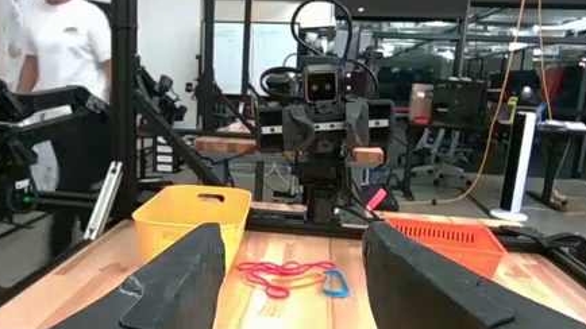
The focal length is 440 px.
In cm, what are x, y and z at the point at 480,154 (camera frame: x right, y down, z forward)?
(184.6, -9.9, 451.1)

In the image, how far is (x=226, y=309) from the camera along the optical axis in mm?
501

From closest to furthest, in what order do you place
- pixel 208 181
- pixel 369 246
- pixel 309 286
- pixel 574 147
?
pixel 369 246 → pixel 309 286 → pixel 208 181 → pixel 574 147

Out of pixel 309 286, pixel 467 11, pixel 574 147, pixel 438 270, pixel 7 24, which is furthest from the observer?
pixel 574 147

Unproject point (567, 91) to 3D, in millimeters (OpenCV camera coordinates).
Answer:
(2535, -680, 4262)

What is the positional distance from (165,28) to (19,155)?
282.1 cm

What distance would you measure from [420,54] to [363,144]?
379.5 cm

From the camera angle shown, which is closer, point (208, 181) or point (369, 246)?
point (369, 246)

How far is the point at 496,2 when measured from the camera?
3.994m

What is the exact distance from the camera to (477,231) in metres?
0.669

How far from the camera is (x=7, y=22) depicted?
7.806ft

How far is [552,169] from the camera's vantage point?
415.2 cm

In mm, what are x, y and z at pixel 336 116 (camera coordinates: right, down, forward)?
(58, -64, 599)

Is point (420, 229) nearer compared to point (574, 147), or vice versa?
point (420, 229)

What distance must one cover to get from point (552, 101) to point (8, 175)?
181.21 inches

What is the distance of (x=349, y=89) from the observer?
2.064ft

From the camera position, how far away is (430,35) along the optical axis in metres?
4.055

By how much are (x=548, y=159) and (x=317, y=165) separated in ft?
13.203

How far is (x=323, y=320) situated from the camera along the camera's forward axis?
0.495 m

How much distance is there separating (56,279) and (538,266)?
69.4 cm

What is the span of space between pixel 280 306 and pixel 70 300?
0.797 ft

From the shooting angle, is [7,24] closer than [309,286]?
No

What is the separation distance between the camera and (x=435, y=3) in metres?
3.965
